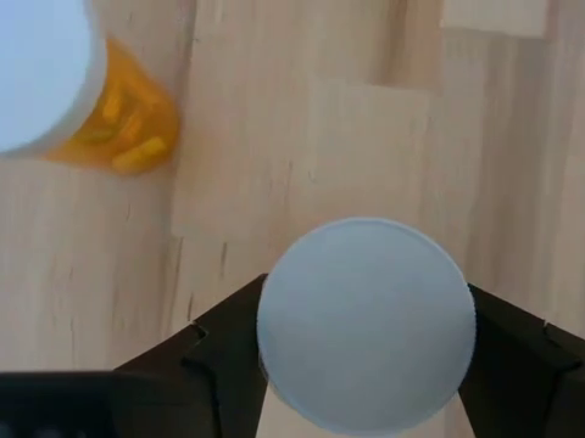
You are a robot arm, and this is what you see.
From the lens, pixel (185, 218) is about 152 mm away.
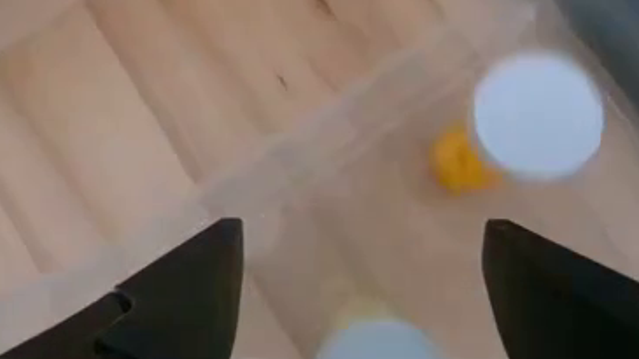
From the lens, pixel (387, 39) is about 181 mm away.
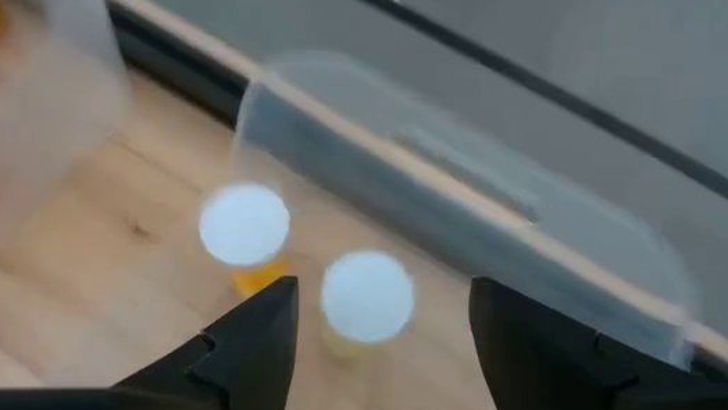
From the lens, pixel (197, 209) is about 199 mm away.
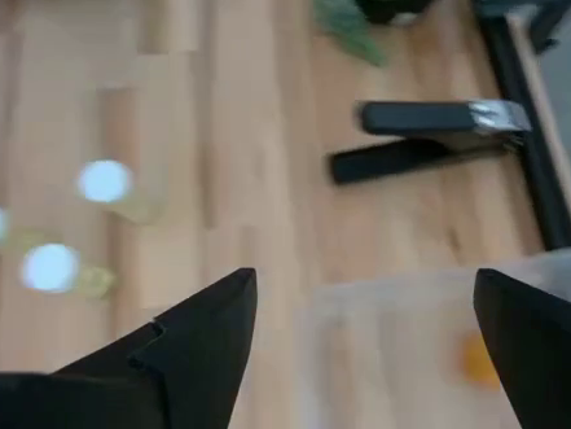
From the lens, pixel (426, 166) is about 310 mm away.
